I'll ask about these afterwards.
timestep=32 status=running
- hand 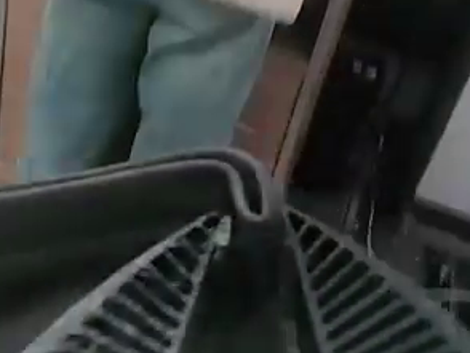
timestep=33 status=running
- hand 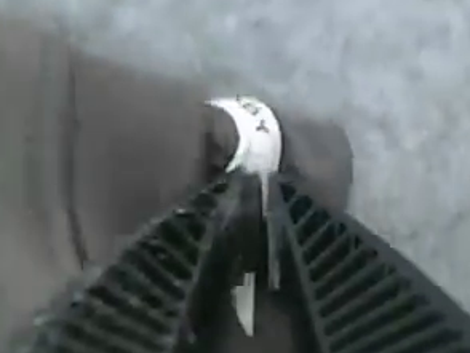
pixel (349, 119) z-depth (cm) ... 13
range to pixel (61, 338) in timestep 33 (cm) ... 9
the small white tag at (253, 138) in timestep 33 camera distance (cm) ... 13
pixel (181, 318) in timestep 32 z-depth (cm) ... 10
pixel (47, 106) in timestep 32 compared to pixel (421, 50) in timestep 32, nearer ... pixel (47, 106) in timestep 32
